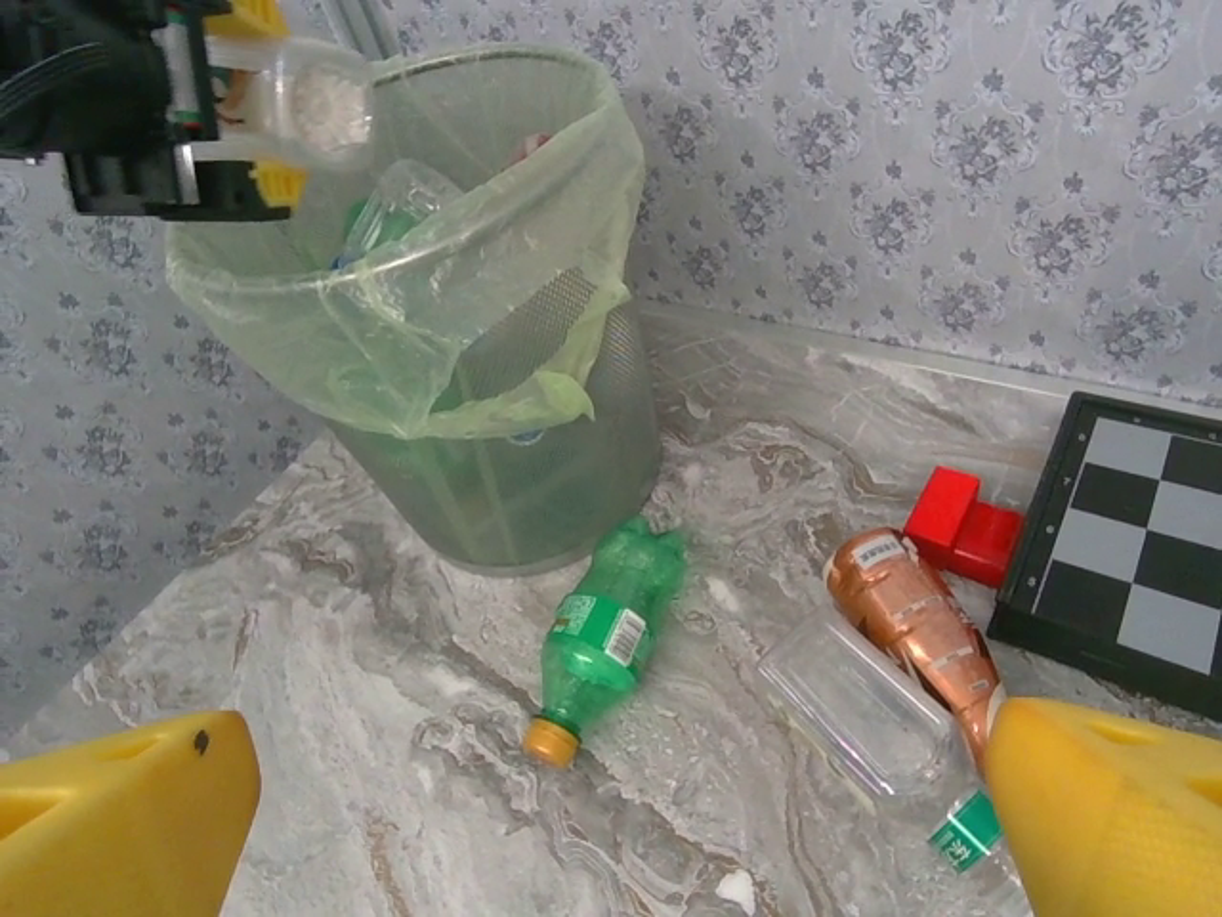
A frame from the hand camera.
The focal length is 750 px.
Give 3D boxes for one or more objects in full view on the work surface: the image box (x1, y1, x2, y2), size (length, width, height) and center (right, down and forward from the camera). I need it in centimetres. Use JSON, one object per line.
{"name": "green plastic bottle", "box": [523, 516, 685, 768], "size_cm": [16.1, 5.3, 6.2], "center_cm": [0.1, 11.5, 46.4]}

